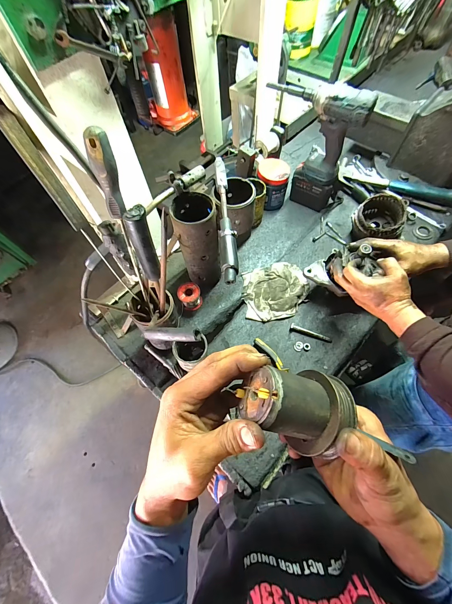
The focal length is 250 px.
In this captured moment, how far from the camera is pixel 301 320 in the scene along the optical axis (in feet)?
2.11

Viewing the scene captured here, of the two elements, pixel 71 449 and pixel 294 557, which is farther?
pixel 71 449

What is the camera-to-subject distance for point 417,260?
1.736ft

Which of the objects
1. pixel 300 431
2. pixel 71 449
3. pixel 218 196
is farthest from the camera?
pixel 71 449

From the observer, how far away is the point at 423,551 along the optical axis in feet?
0.72

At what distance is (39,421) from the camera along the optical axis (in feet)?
4.58

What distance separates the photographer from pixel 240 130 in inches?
58.12

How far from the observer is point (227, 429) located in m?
0.20

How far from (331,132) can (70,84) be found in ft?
1.85

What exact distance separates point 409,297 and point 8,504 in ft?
6.14

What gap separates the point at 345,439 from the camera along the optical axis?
0.19 meters

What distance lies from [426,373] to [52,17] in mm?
823

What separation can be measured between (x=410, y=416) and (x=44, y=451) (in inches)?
64.28

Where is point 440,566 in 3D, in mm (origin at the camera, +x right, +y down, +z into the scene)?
(185, 228, 220)

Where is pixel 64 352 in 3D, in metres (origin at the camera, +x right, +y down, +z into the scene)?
(-0.959, 0.302, 1.511)

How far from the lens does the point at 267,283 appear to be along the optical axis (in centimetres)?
66.7

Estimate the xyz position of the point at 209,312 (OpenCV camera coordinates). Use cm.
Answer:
(-4.1, 2.6, 65.0)

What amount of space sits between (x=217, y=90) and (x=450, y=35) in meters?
1.19

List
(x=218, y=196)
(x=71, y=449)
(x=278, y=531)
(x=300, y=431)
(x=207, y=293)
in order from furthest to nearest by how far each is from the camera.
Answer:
(x=71, y=449) → (x=207, y=293) → (x=218, y=196) → (x=278, y=531) → (x=300, y=431)

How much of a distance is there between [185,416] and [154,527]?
11.0 cm

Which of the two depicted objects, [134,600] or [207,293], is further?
[207,293]

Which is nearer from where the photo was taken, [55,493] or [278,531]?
[278,531]

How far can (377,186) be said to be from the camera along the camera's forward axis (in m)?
0.81
